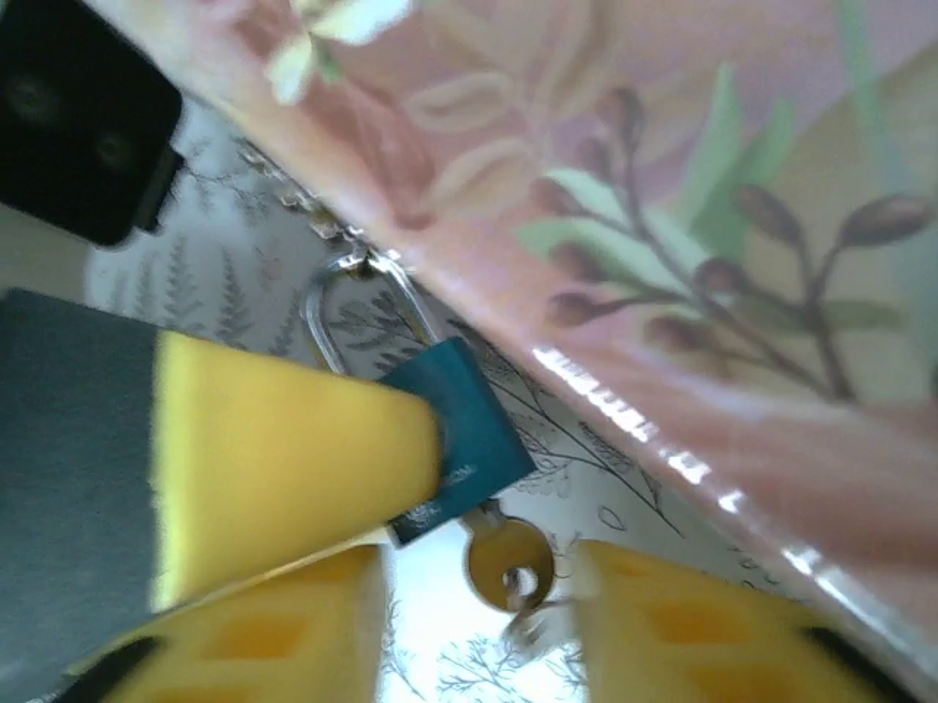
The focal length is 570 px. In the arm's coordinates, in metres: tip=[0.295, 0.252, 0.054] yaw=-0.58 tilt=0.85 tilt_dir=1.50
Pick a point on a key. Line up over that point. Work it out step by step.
Key: at (509, 564)
Where the gripper would land: (493, 566)
Gap right in the picture ≈ 0.002 m
Gap up in the picture ≈ 0.000 m
Picture right, in the arm's axes = (cos(yaw), sin(yaw)) = (cos(-0.58), sin(-0.58)) = (0.836, -0.548)
Picture up, in the arm's axes = (-sin(yaw), cos(yaw)) = (0.548, 0.836)
Move = gap right × picture right + gap up × picture up = 0.002 × (0.836, -0.548) + 0.000 × (0.548, 0.836) = (0.002, -0.001) m
Goal = tip + move = (0.295, 0.252) + (0.002, -0.001) = (0.297, 0.251) m
Length of the move = √(0.002² + (-0.001)²) = 0.002 m
Lined up before the move (within 0.02 m)? 0.002 < 0.02, so yes
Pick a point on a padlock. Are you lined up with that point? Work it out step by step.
Padlock: at (462, 425)
Where the gripper would land: (493, 566)
Gap right in the picture ≈ 0.002 m
Gap up in the picture ≈ 0.022 m
Picture right, in the arm's axes = (cos(yaw), sin(yaw)) = (cos(-0.58), sin(-0.58)) = (0.836, -0.548)
Picture up, in the arm's axes = (-sin(yaw), cos(yaw)) = (0.548, 0.836)
Move = gap right × picture right + gap up × picture up = 0.002 × (0.836, -0.548) + 0.022 × (0.548, 0.836) = (0.014, 0.017) m
Goal = tip + move = (0.295, 0.252) + (0.014, 0.017) = (0.309, 0.269) m
Length of the move = √(0.014² + 0.017²) = 0.022 m
Lined up (within 0.02 m)? 0.022 ≥ 0.02, so no
